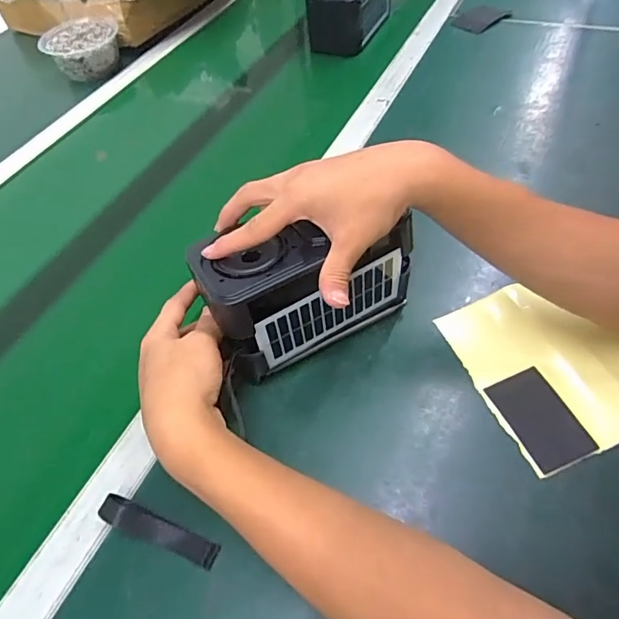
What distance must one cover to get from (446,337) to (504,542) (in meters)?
0.167

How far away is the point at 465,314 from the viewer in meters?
0.438

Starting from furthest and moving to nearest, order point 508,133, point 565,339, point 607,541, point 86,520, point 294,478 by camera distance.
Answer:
point 508,133 > point 565,339 > point 86,520 > point 607,541 > point 294,478

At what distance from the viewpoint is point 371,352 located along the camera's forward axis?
16.89 inches

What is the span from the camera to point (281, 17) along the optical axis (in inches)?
48.10

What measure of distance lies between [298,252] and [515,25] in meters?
0.662

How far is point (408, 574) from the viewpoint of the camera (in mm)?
260

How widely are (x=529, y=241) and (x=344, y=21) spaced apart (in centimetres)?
58.2

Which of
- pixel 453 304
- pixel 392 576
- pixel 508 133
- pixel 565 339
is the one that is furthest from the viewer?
pixel 508 133

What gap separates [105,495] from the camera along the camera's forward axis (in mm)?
369

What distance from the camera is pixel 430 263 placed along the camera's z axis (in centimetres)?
47.7

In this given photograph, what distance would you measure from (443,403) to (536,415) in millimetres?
71

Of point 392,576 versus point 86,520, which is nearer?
point 392,576

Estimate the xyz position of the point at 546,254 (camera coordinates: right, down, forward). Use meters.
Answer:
(0.171, -0.040, 0.339)

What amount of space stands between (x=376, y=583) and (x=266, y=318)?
184 mm

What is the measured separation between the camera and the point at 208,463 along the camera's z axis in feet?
0.920

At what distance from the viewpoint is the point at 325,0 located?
0.692 meters

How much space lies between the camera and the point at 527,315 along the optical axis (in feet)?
1.404

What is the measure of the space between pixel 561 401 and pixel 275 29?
1.233 metres

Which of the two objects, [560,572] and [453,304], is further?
[453,304]

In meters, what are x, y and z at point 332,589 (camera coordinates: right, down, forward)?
(0.012, 0.148, 0.256)

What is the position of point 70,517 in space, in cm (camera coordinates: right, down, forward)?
(-18.5, 15.9, 36.5)

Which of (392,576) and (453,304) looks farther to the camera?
(453,304)
